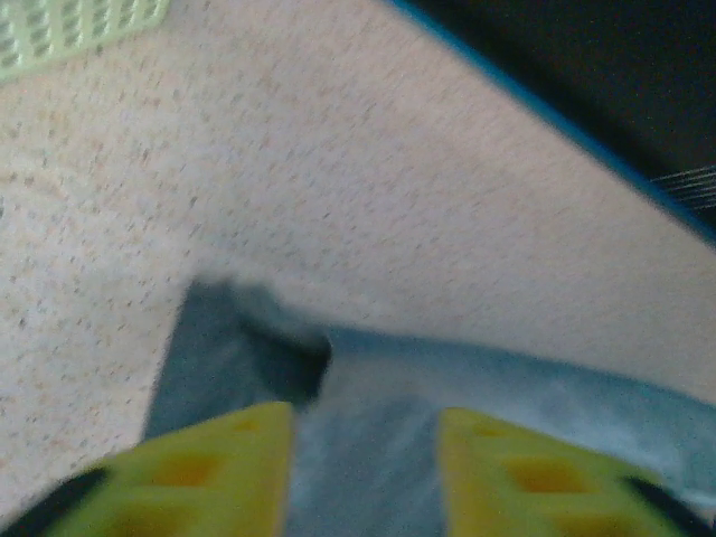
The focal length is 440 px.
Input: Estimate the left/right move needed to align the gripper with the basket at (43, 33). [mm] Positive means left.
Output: 149
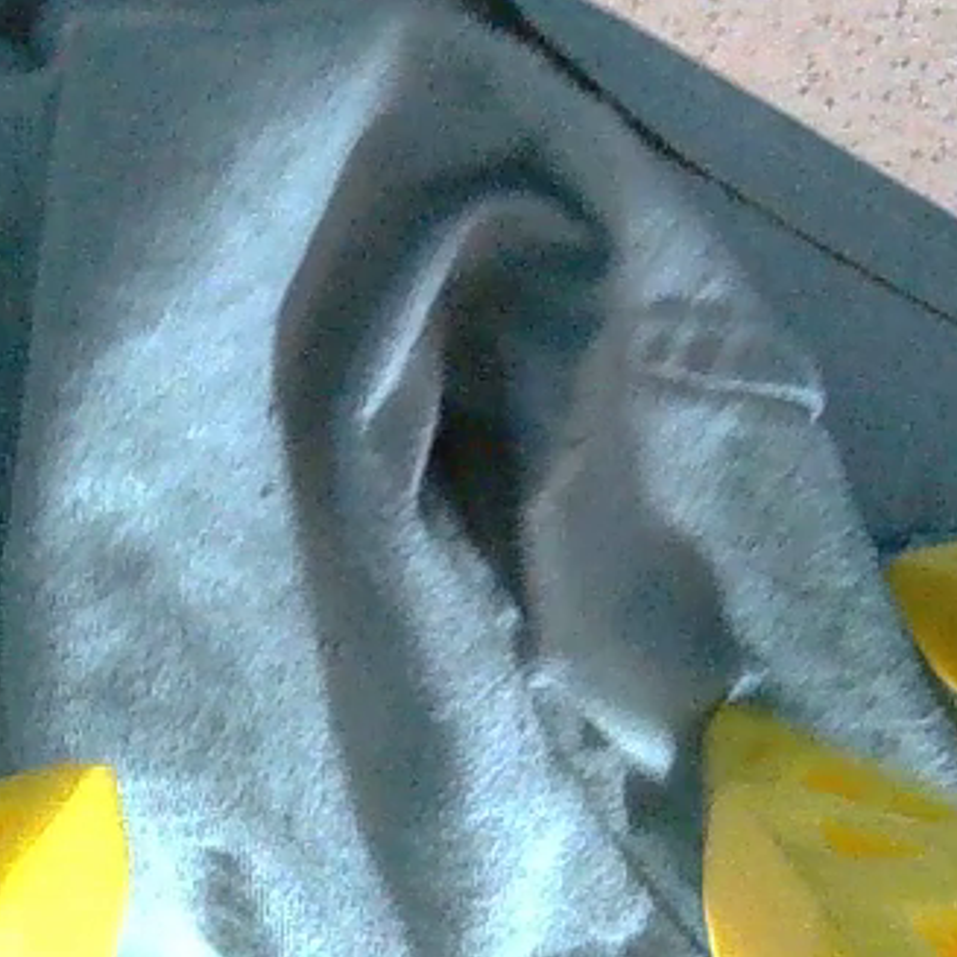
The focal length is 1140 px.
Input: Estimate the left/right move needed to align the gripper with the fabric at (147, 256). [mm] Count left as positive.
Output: 31
